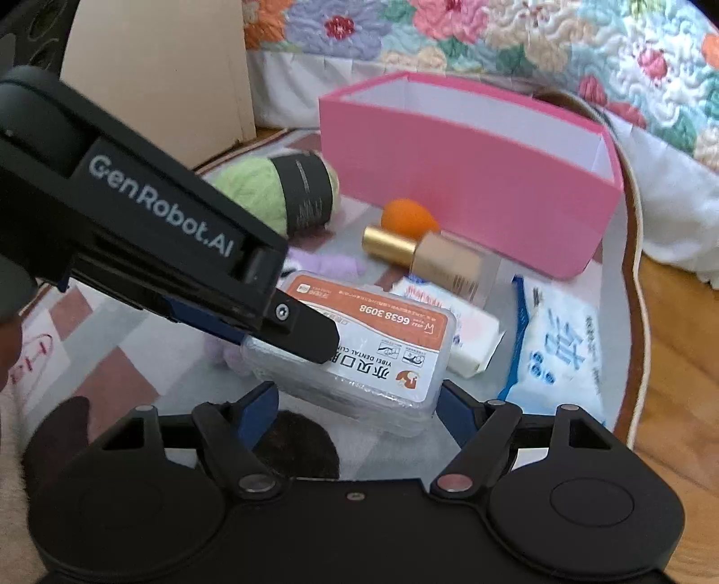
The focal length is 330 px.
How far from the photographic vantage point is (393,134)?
263 millimetres

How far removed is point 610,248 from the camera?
1.009 feet

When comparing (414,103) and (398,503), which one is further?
(414,103)

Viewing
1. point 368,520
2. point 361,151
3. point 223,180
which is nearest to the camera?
point 368,520

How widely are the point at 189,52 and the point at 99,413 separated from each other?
1.420 ft

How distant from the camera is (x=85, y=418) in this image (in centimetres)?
18.4

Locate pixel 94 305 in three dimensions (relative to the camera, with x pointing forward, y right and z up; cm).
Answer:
(25.4, -25.6, 0.6)

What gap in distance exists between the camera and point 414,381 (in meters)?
0.122

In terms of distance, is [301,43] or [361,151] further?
[301,43]

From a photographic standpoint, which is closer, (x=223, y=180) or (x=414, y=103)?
(x=223, y=180)

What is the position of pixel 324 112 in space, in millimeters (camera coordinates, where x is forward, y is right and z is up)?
(283, -31, 194)

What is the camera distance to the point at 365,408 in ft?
0.410

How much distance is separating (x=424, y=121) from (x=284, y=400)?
236mm

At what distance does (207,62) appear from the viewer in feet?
1.086

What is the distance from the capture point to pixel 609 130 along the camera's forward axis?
27.8 centimetres

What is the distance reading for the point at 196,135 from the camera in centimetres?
38.8

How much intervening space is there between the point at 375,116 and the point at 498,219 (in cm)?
14.0

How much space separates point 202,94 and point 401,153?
311 millimetres

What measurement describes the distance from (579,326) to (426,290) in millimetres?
130

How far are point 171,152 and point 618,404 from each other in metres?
0.564

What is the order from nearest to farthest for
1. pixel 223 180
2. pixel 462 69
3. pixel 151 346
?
pixel 151 346 < pixel 223 180 < pixel 462 69

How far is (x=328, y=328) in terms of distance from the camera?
0.390ft

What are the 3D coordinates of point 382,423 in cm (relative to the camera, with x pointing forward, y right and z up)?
(13.0, 1.1, -4.5)
